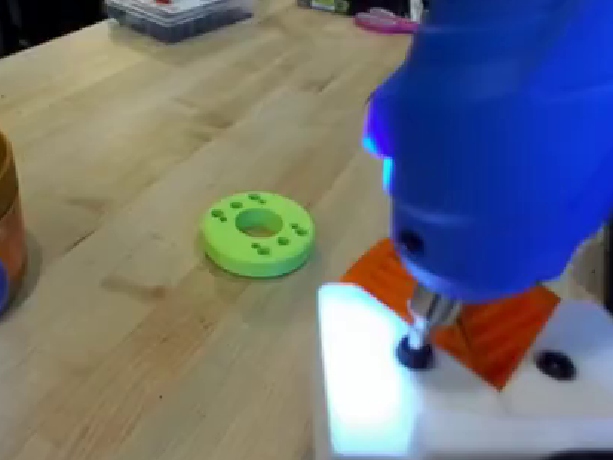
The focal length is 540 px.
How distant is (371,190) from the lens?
512 millimetres

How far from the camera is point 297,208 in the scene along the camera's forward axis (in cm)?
44.1

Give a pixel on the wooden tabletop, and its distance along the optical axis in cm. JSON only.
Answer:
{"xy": [165, 116], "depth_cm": 58.2}

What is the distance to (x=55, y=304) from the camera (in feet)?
1.19

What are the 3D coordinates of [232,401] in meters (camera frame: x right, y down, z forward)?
(-0.044, 0.101, 0.319)

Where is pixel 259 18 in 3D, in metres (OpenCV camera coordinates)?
(-0.076, -0.339, 0.863)

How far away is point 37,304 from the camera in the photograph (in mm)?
361

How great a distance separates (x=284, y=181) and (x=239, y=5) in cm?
45.8

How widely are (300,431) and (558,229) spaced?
0.25 metres

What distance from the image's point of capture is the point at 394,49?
815 mm

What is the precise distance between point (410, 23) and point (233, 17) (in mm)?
295

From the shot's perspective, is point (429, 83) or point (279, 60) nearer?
point (429, 83)

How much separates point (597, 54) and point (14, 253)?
0.35 meters

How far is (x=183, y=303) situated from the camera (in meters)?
0.38

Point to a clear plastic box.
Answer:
(181, 6)

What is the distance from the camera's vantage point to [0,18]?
2.62m

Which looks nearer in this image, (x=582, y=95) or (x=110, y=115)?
(x=582, y=95)

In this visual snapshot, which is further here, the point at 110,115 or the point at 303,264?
the point at 110,115

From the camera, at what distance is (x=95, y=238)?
41.8 centimetres
